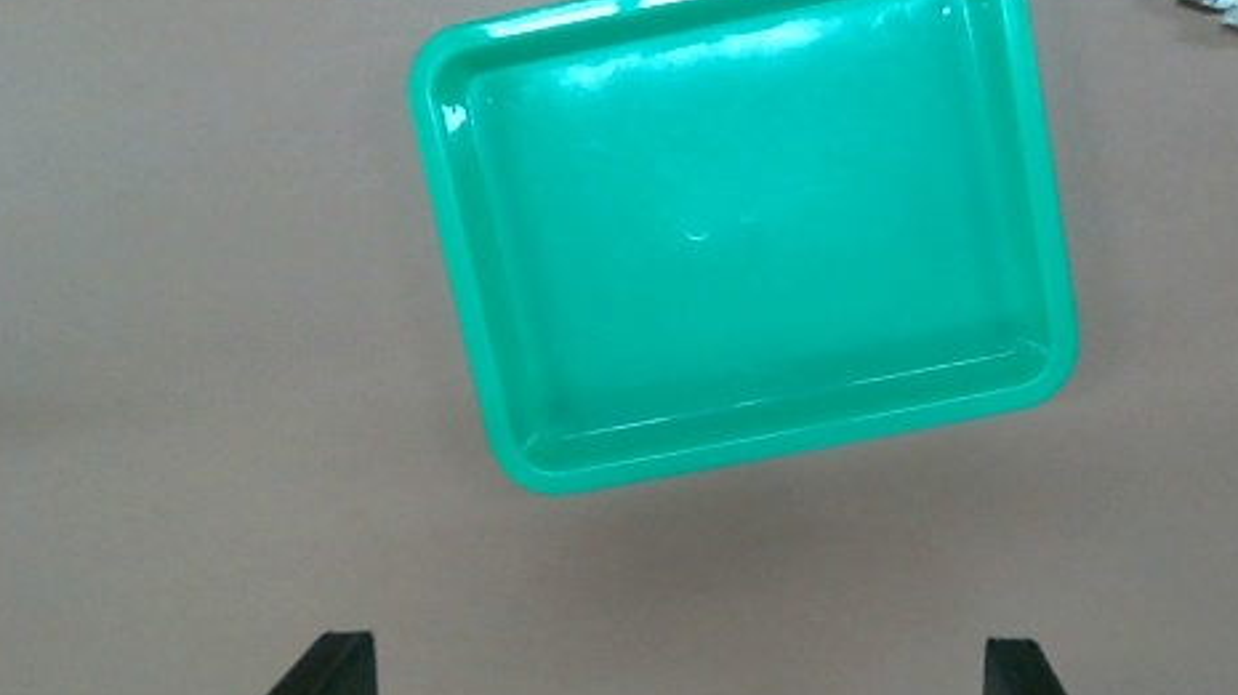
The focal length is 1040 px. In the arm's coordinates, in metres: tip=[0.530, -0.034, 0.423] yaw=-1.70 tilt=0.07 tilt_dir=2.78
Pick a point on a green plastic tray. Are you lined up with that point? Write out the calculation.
Green plastic tray: at (749, 206)
Where the gripper would land: (744, 255)
Offset right in the image ≈ 0.003 m
Offset up in the image ≈ 0.029 m
Image right, in the arm's axes = (cos(yaw), sin(yaw)) = (cos(-1.70), sin(-1.70)) = (-0.129, -0.992)
Image up, in the arm's axes = (-sin(yaw), cos(yaw)) = (0.992, -0.129)
Move = offset right × image right + offset up × image up = 0.003 × (-0.129, -0.992) + 0.029 × (0.992, -0.129) = (0.028, -0.007) m
New position = tip + move = (0.530, -0.034) + (0.028, -0.007) = (0.558, -0.041) m
Length of the move = √(0.028² + (-0.007)²) = 0.029 m
Lined up (within 0.02 m)? 0.029 ≥ 0.02, so no
